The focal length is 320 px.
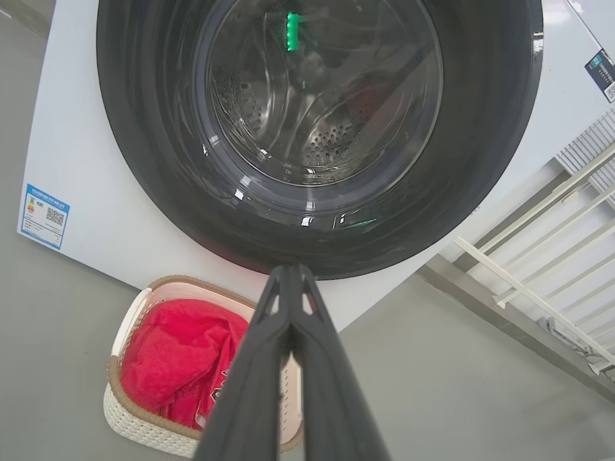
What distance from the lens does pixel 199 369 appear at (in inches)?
15.57

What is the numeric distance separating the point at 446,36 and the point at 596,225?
5.439 feet

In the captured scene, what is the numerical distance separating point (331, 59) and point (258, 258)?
276mm

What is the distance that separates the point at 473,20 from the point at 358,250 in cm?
28.9

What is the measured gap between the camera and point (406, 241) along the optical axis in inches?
16.99

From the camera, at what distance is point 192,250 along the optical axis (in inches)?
19.26

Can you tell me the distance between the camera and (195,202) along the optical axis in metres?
0.409

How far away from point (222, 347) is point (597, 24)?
23.12 inches

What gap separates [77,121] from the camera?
37.5 cm

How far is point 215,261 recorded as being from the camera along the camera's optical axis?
50.1 cm

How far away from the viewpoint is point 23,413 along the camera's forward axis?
351mm

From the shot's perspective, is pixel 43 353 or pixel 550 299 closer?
pixel 43 353

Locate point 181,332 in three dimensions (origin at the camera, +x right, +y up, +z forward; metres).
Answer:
(-0.174, -0.143, 0.427)

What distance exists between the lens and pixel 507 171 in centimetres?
42.1

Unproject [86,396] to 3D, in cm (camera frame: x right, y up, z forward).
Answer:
(-29.9, -22.6, 40.3)

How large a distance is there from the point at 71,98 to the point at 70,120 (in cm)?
2.9

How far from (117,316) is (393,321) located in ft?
2.759

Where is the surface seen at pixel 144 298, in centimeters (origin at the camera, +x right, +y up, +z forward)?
(-22.1, -9.3, 41.3)

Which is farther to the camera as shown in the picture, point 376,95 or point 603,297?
point 603,297

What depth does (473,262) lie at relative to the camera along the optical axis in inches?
67.08

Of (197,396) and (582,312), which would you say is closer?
(197,396)
